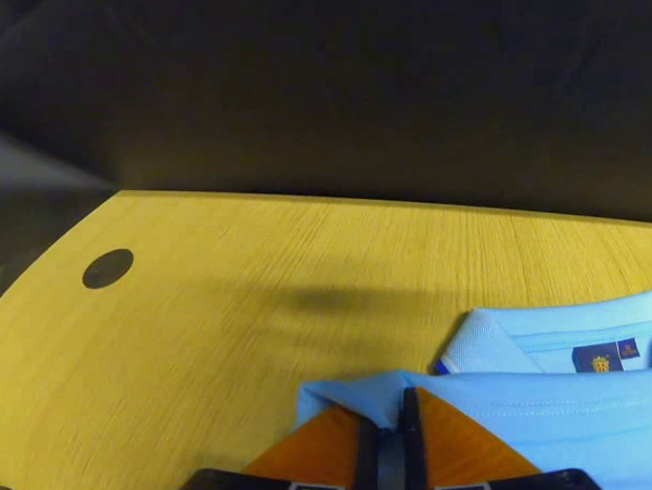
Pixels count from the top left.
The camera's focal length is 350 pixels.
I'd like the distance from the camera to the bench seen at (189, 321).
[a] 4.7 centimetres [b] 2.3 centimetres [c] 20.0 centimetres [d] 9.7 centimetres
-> [c]
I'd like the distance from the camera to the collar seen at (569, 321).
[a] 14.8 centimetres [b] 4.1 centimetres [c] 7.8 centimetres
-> [a]
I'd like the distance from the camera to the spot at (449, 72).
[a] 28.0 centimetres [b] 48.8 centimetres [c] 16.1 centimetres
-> [c]
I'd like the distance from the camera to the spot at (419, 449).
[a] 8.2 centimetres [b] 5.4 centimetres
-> [a]
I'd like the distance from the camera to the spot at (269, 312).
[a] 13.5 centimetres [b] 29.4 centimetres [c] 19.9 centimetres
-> [c]
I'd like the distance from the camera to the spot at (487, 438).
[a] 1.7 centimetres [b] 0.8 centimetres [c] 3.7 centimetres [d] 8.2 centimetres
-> [d]
